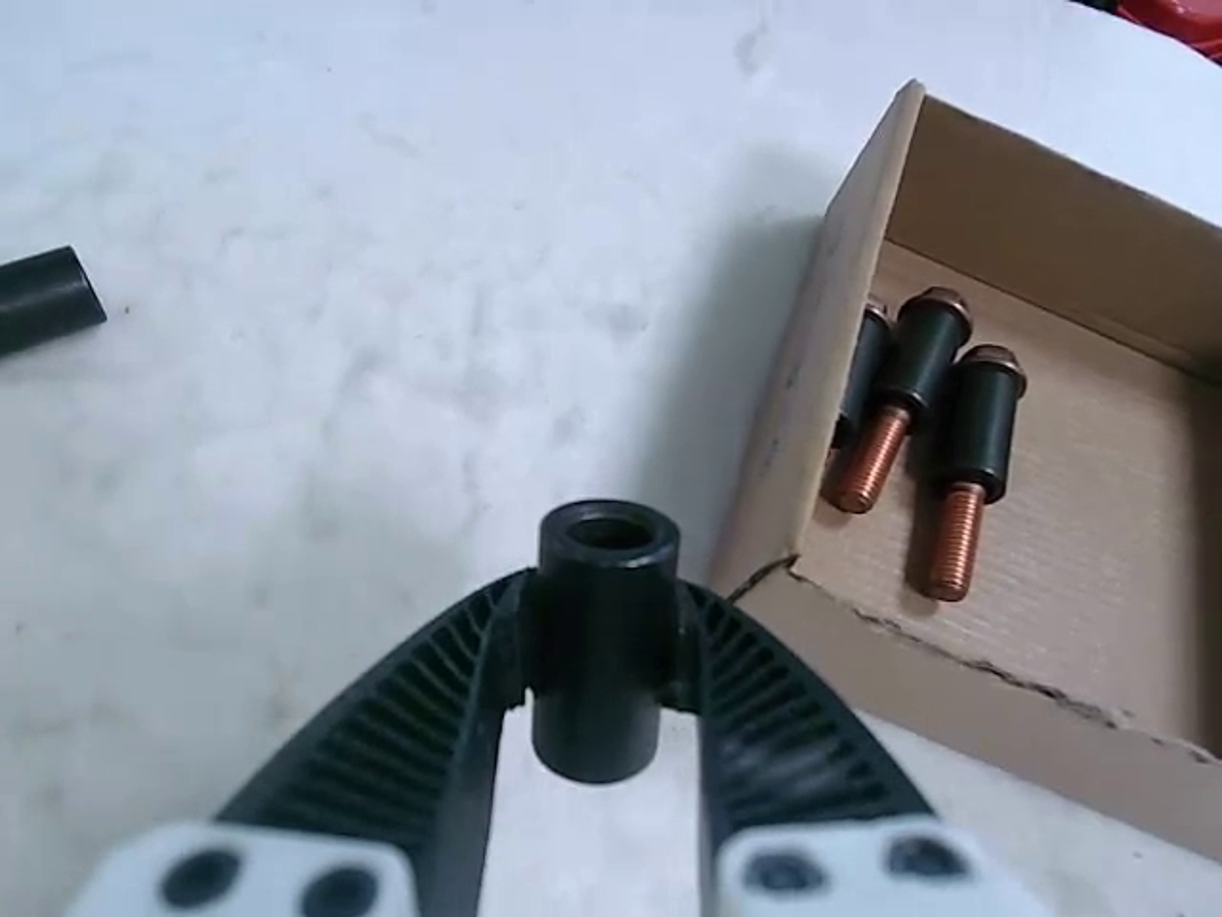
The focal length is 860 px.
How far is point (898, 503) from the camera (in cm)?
22.1
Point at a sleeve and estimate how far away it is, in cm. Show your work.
Location: (606, 660)
Opposite edges: (601, 499), (601, 784)
Size in the image = 784 - 499 = 285 px
Real size: about 4.2 cm
Distance = focal length * real size / size in the image = 860 * 4.2 / 285 = 12.7 cm
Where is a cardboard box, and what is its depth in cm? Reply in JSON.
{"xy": [802, 442], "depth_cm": 17.3}
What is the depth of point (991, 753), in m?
0.19
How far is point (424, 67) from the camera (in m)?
0.26
